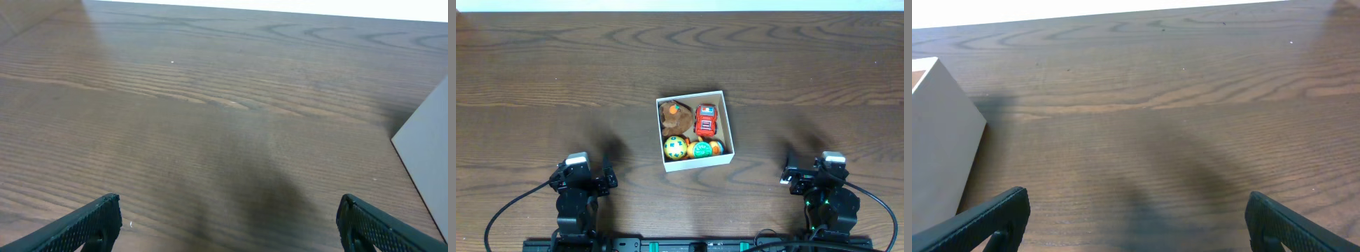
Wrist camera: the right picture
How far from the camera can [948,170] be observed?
0.22 metres

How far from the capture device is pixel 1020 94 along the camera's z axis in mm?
353

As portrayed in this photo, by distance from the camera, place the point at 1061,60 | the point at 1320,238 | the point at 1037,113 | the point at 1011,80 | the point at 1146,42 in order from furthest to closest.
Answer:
the point at 1146,42, the point at 1061,60, the point at 1011,80, the point at 1037,113, the point at 1320,238

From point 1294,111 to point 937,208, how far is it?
410 millimetres

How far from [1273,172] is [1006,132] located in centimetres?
32.6

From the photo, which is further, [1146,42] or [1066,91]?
[1146,42]

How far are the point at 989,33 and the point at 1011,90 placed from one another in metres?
0.24

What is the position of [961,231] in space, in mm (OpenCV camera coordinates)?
(-49, 30, 64)

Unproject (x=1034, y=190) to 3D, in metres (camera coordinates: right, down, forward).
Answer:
(-0.106, 0.070, 0.241)

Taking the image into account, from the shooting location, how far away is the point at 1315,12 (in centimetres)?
50.2

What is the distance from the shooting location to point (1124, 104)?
32.5 centimetres

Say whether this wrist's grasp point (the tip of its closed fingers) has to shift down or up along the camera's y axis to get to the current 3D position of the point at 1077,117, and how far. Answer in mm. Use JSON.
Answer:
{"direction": "up", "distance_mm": 44}

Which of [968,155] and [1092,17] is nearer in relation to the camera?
[968,155]

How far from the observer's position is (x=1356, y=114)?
0.29 meters

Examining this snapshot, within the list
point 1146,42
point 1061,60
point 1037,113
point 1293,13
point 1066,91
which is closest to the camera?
point 1037,113

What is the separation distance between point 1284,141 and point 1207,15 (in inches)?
14.37

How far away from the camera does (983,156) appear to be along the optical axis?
0.900 ft

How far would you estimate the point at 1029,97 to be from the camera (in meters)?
0.35

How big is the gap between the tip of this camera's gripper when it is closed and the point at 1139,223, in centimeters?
13.2

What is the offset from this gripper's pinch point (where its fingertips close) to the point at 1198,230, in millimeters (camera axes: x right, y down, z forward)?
(59, 61, 112)

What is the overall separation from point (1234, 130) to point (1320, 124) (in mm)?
109

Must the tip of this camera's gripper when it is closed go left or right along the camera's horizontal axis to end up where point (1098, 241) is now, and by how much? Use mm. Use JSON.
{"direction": "left", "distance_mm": 32}

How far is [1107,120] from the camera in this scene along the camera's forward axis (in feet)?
1.01

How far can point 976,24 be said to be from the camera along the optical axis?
54.4cm

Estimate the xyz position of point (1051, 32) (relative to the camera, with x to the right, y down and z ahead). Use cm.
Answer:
(-18.1, -20.2, 49.4)

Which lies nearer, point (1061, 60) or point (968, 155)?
point (968, 155)

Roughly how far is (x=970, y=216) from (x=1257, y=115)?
1.034 ft
